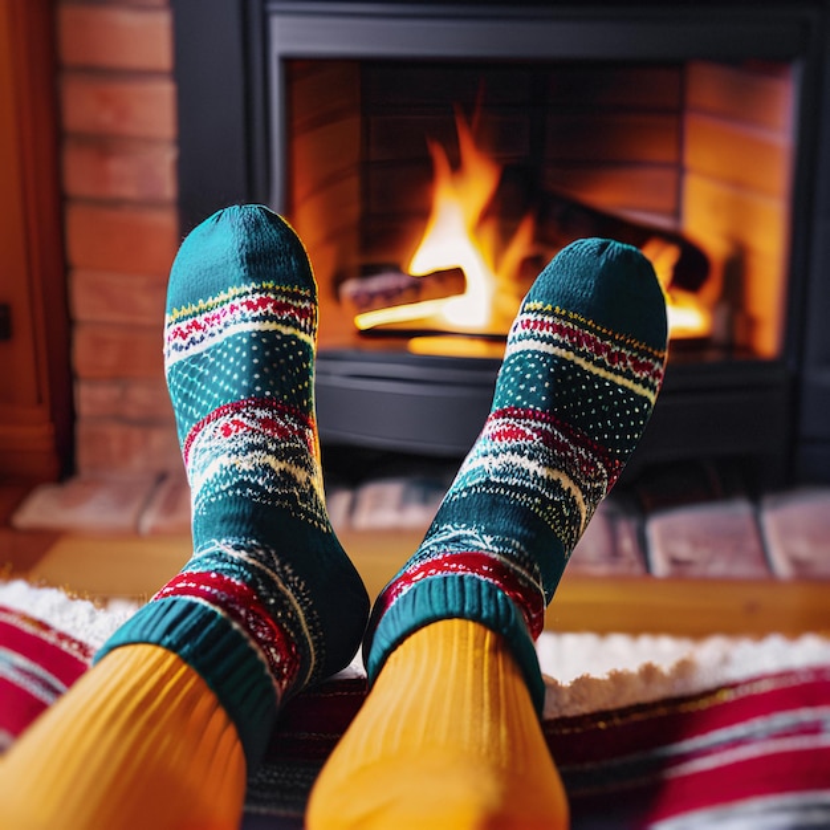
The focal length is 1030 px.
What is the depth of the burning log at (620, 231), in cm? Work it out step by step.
Opposite edges: (538, 199), (710, 272)
Physical span ~ 26.1 cm
Apparent span = sqrt((710 - 538)**2 + (272 - 199)**2) = 187 px
Depth = focal length * physical span / apparent span = 1030 * 26.1 / 187 = 143.8 cm
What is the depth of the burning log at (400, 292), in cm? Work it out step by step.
Opposite edges: (337, 294), (463, 272)
Physical span ~ 18.1 cm
Apparent span = sqrt((463 - 337)**2 + (294 - 272)**2) = 128 px
Depth = focal length * physical span / apparent span = 1030 * 18.1 / 128 = 145.6 cm
